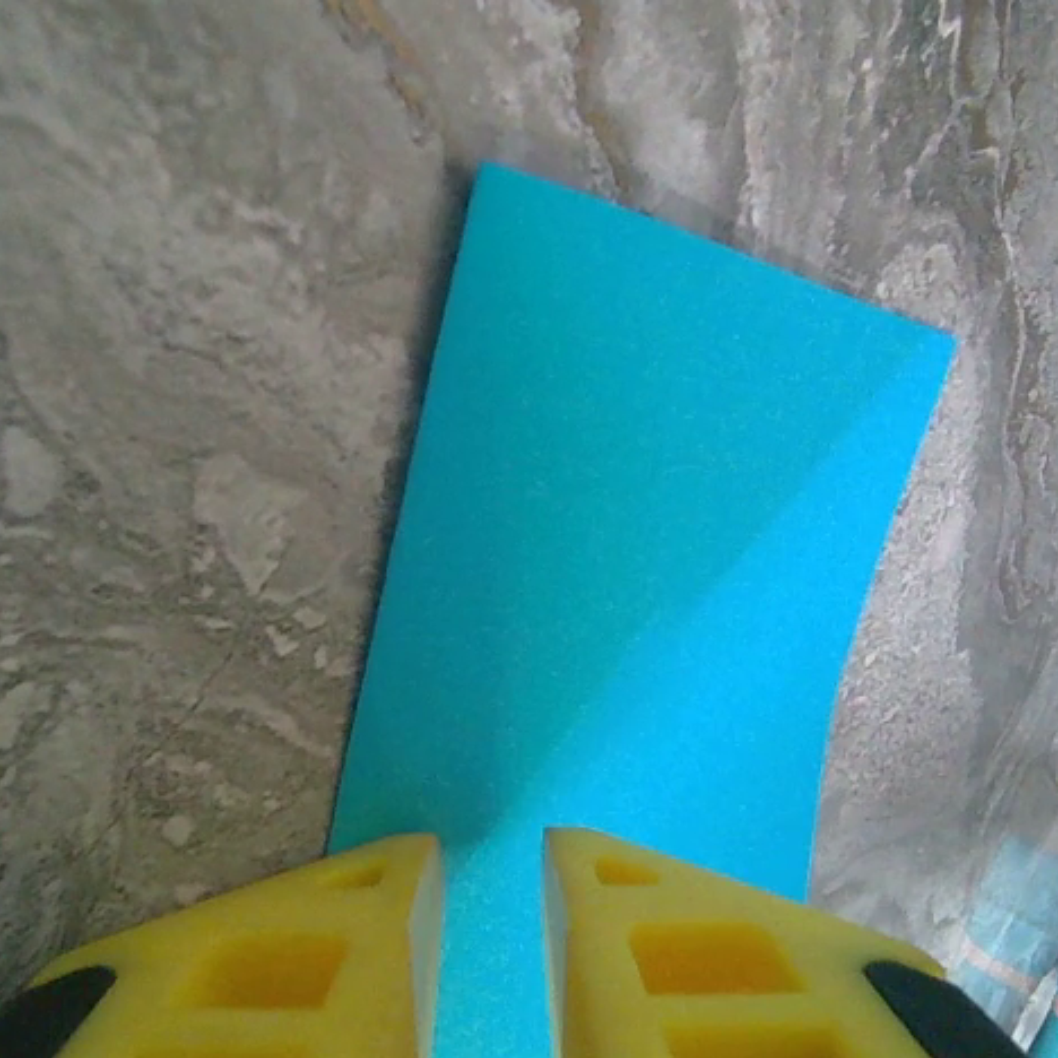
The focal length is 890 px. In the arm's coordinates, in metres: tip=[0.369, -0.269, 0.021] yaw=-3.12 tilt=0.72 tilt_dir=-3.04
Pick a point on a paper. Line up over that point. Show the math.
Paper: at (640, 568)
Where the gripper would land: (461, 860)
Error right in the image ≈ 0.026 m
Error up in the image ≈ 0.027 m
Image right, in the arm's axes = (cos(yaw), sin(yaw)) = (cos(-3.12), sin(-3.12)) = (-1.000, -0.022)
Image up, in the arm's axes = (-sin(yaw), cos(yaw)) = (0.022, -1.000)
Move = error right * image right + error up * image up = 0.026 * (-1.000, -0.022) + 0.027 * (0.022, -1.000) = (-0.025, -0.028) m
Target = tip + move = (0.369, -0.269) + (-0.025, -0.028) = (0.344, -0.297) m
Distance to move = sqrt((-0.025)^2 + (-0.028)^2) = 0.038 m
Already lined up (within 0.02 m)? 0.038 >= 0.02, so no
